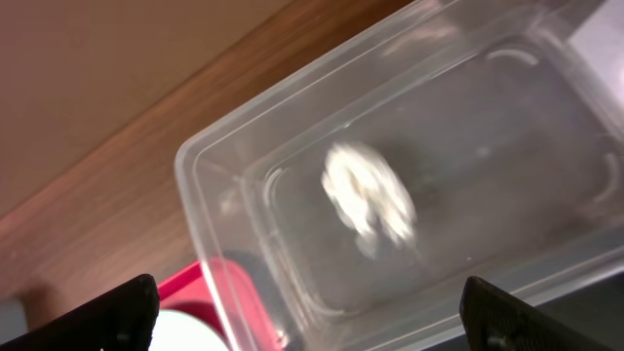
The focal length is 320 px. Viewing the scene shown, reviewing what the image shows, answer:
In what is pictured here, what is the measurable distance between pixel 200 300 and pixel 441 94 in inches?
12.06

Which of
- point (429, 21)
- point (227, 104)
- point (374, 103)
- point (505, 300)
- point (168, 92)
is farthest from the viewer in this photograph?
point (168, 92)

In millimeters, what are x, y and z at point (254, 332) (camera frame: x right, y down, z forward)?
(-49, 143, 284)

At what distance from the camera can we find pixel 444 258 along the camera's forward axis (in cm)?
26.4

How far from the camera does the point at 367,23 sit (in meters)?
0.326

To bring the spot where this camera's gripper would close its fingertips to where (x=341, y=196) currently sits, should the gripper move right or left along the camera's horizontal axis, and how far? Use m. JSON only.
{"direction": "right", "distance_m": 0.028}

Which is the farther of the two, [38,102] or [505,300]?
[38,102]

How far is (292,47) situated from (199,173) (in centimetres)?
18.7

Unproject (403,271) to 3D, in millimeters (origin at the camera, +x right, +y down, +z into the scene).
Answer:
(81, 83, 272)

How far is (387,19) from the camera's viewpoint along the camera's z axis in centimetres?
20.9

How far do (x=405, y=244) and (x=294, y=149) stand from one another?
13.6 centimetres

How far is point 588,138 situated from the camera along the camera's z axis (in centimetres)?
24.8

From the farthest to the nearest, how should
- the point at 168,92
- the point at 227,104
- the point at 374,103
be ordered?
the point at 168,92, the point at 227,104, the point at 374,103

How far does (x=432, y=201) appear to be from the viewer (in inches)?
10.84

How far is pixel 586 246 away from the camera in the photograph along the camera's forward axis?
9.36 inches

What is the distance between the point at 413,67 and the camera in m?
0.291

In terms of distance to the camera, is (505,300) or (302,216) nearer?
(505,300)

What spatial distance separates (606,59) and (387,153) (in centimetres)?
16.6

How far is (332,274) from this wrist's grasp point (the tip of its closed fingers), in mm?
202

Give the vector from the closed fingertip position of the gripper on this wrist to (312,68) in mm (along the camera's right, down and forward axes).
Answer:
(3, -109, 126)

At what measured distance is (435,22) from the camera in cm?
22.1

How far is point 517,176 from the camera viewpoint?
26.0 cm

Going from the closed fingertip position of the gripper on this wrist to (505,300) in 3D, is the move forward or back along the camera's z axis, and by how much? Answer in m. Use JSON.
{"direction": "back", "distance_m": 0.019}

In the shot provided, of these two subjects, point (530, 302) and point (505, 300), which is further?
point (530, 302)

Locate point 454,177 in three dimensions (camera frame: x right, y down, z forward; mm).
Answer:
(127, 3, 274)

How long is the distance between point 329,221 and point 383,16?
21.6cm

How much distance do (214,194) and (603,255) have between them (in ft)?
0.979
